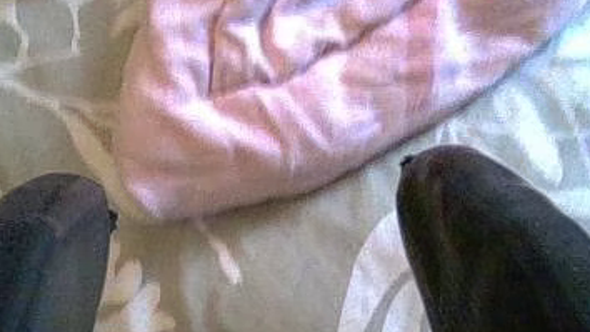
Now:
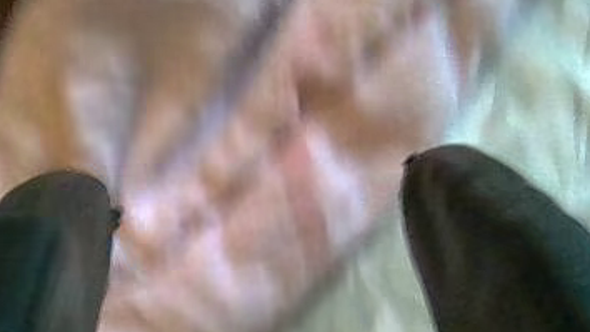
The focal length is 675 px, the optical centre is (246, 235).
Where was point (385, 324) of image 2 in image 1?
hidden
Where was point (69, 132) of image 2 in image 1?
out of view
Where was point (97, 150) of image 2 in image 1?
out of view
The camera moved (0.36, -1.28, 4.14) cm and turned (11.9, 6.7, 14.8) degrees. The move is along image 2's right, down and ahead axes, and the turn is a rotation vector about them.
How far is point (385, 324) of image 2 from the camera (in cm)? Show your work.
In image 1: hidden, so can't triangulate
Depth ≈ 21.0 cm
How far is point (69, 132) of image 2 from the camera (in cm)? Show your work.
In image 1: out of view, so can't triangulate
Depth ≈ 17.7 cm
